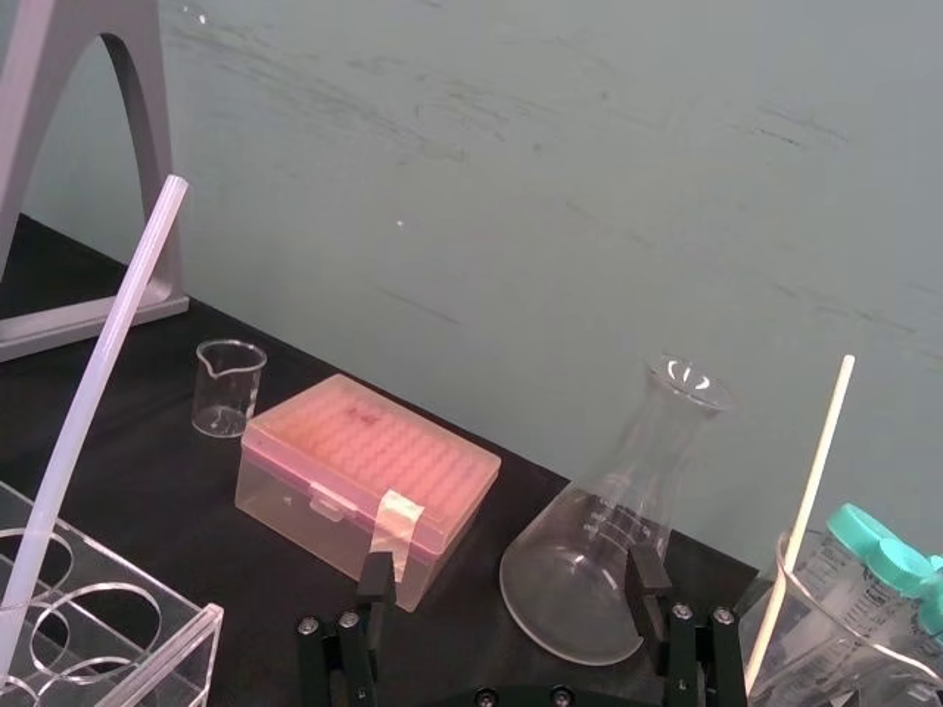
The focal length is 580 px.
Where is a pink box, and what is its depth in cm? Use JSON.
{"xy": [339, 445], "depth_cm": 30.1}
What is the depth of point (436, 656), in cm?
27.0
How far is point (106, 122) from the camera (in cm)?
77.5
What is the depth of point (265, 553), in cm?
29.0
